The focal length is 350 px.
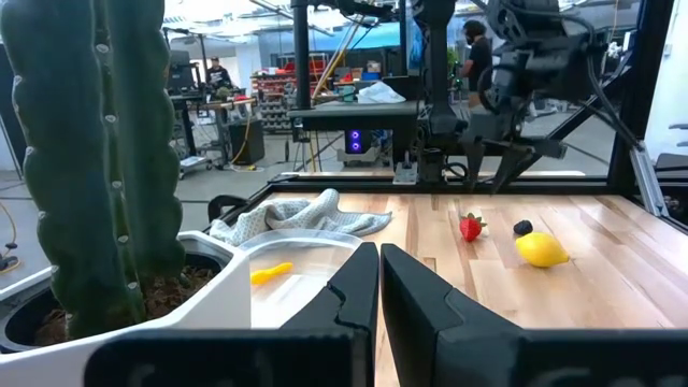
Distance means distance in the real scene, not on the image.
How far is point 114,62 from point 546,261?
51.0cm

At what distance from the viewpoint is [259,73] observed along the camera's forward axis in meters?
4.91

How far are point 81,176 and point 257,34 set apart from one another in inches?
205.62

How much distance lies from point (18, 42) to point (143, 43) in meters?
0.06

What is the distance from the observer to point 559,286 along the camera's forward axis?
1.434 ft

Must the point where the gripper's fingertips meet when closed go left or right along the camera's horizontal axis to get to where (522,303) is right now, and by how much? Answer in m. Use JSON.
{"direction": "right", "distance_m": 0.198}

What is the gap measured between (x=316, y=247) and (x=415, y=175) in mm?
405

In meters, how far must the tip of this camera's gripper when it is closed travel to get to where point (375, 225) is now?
0.53

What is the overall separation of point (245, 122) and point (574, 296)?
16.098 feet

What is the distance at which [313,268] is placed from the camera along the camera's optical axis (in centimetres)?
50.3

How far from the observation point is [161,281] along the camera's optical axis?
0.735ft

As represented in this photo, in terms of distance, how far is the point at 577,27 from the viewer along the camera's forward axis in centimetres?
42.4

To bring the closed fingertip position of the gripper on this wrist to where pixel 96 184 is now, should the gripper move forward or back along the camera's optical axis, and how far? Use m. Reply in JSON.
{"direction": "forward", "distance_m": 0.058}

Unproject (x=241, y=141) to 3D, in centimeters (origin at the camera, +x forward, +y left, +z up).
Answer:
(490.6, 149.4, 78.6)

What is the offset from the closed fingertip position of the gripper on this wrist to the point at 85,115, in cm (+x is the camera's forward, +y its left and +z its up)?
(5.3, 13.4, 5.8)

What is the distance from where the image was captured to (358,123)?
1.24 metres

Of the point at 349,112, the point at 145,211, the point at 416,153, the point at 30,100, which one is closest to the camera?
the point at 30,100

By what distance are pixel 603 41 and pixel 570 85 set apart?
0.06 meters

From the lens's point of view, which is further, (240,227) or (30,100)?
(240,227)

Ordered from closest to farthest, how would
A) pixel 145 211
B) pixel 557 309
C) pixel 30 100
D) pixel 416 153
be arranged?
pixel 30 100 < pixel 145 211 < pixel 557 309 < pixel 416 153

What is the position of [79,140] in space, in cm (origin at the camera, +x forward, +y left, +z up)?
(16.1, 12.6, 2.7)

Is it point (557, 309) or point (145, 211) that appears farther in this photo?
point (557, 309)

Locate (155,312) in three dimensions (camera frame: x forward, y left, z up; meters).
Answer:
(0.208, 0.115, -0.069)

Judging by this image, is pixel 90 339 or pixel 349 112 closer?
pixel 90 339

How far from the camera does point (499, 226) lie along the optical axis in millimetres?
619

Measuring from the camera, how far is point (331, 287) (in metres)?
0.07

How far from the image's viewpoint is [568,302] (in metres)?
0.41
